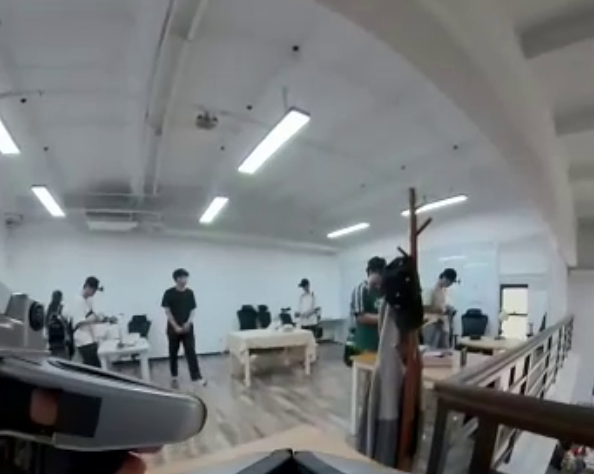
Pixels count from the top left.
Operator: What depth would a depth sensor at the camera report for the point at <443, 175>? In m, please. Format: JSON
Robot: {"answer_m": 4.61}
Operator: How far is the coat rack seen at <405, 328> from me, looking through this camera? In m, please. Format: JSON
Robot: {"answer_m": 0.93}
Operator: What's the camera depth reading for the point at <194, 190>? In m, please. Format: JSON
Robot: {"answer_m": 4.81}
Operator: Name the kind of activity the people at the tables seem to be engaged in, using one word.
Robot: Working
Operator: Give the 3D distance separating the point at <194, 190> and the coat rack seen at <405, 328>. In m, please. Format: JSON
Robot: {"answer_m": 4.67}
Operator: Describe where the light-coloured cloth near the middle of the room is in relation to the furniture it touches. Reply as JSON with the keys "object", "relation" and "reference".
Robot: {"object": "light-coloured cloth", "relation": "on", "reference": "table"}
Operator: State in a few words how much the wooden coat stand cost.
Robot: Can't tell from the photo
